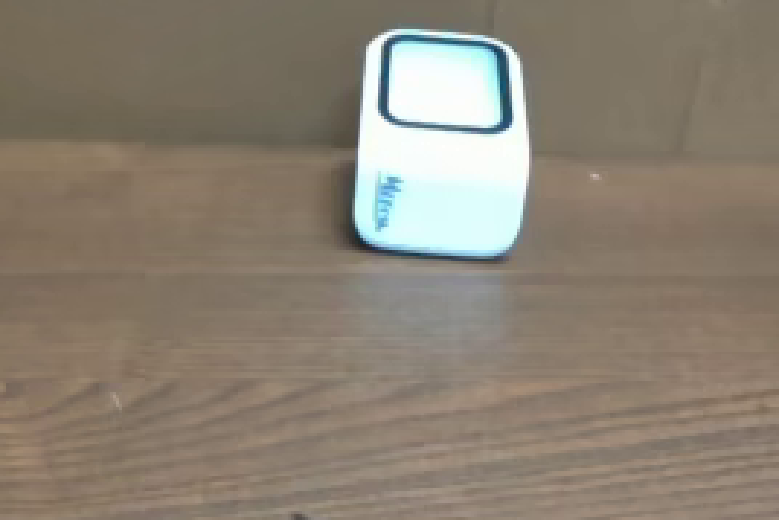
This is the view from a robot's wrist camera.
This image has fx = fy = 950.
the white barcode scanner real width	0.086 meters
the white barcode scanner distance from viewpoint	0.494 meters
